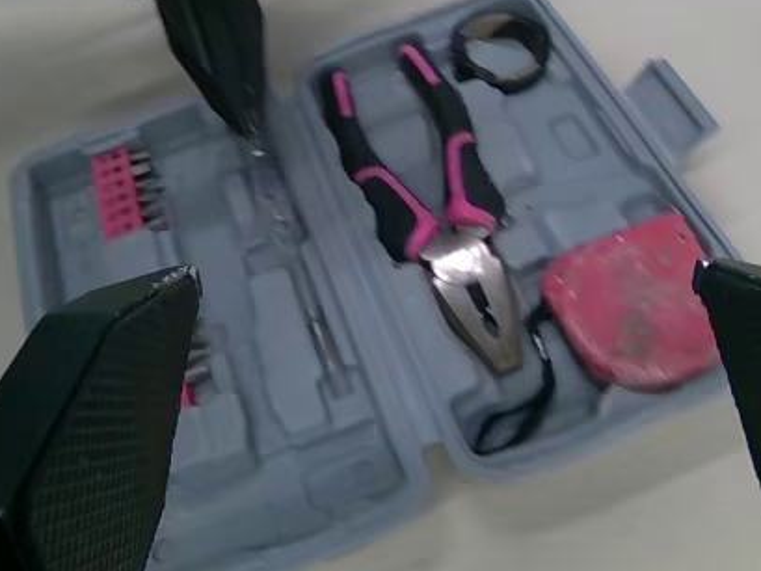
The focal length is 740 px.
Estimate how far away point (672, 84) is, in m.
0.27
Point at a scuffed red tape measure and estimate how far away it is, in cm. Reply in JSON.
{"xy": [624, 304], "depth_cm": 24.9}
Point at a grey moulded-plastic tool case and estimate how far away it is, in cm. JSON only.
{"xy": [296, 465], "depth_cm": 24.2}
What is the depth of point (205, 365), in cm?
26.2
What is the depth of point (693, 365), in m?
0.23
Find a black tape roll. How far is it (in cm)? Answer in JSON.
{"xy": [492, 25], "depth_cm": 33.1}
